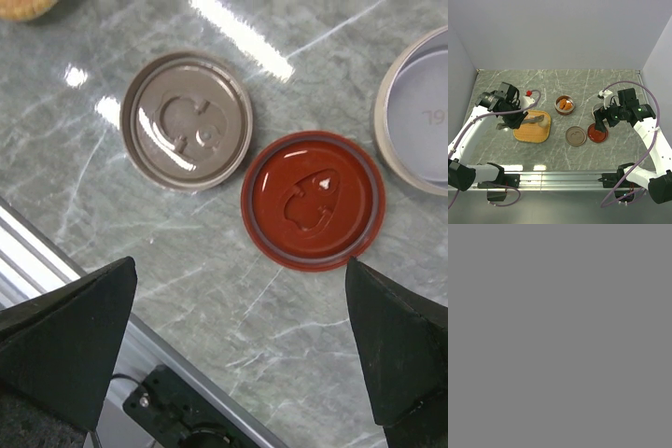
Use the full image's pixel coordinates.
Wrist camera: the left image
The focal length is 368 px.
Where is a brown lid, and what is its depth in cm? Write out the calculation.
Position in the image: (187, 121)
Edge pixels: (186, 51), (186, 189)
Span in the image = 189 - 51 = 138 px
True span ≈ 11.6 cm
Depth = focal length * true span / span in the image = 368 * 11.6 / 138 = 30.9 cm
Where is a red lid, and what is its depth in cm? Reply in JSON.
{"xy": [312, 198], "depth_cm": 31.3}
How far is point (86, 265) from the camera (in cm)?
36.7
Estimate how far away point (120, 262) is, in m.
0.137
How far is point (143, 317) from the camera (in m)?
0.367
